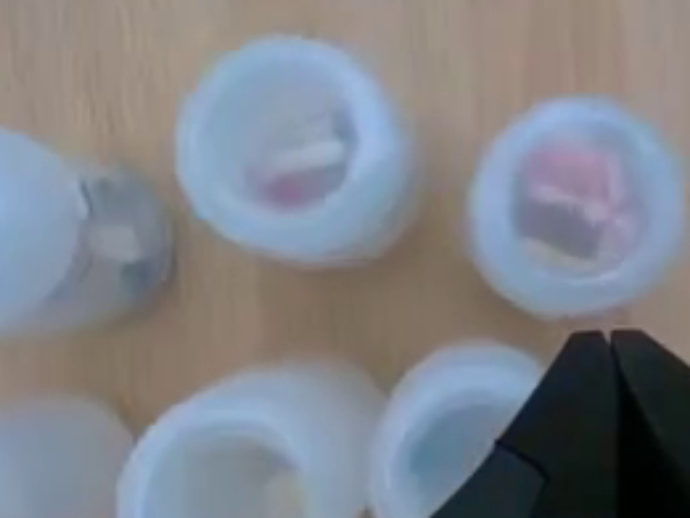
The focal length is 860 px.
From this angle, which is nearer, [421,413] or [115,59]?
[421,413]

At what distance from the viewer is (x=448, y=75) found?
179mm

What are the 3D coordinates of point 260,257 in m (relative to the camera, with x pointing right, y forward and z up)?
(-0.016, 0.185, 0.000)

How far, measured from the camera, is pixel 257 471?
5.14 inches

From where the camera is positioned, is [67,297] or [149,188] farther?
[149,188]

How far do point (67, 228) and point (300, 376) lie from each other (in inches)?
1.73

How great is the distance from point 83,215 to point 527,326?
0.085 meters

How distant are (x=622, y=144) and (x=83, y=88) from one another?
118mm

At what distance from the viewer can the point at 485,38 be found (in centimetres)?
17.7

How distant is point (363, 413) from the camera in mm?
147

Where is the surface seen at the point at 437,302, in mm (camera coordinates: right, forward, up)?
(19, 178, -9)

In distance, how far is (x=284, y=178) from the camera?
12.8 centimetres

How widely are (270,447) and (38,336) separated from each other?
0.082 meters

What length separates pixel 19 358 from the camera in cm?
19.2

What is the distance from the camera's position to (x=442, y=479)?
0.124 meters

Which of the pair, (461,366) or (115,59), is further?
(115,59)

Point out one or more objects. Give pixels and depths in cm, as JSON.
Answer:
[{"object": "white bottle", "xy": [458, 434], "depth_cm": 12.3}]

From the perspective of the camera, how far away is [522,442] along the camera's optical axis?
0.074 metres
